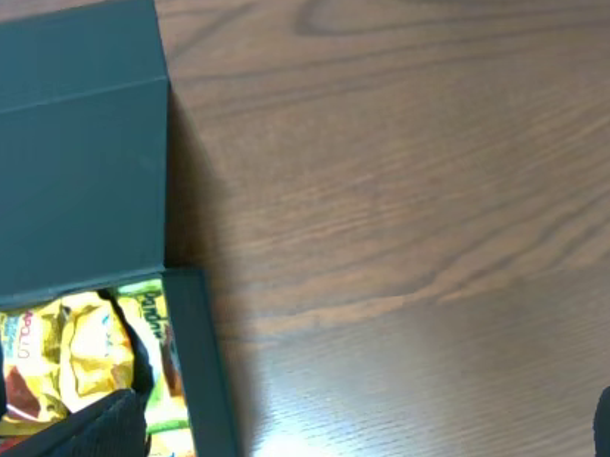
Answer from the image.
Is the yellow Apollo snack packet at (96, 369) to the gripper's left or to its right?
The yellow Apollo snack packet at (96, 369)? left.
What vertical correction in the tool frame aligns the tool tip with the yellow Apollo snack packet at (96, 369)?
Move 0.162 metres down.
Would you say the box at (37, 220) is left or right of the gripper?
Pretty sure it's left.
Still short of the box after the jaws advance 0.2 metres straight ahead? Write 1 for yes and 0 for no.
1
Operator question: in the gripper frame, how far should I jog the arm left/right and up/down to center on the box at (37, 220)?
The gripper should go 0.241 metres left and 0.054 metres down.
